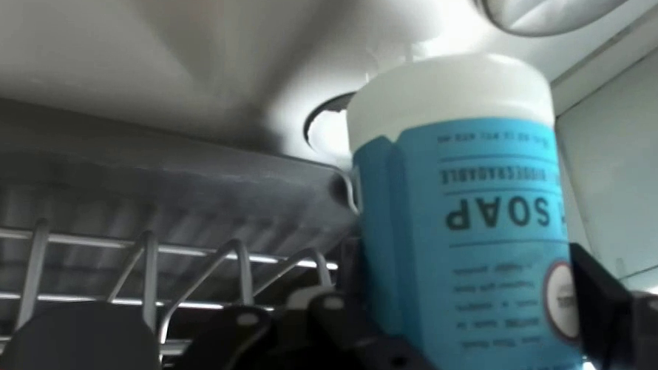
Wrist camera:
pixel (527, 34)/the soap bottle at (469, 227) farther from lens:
pixel (527, 34)
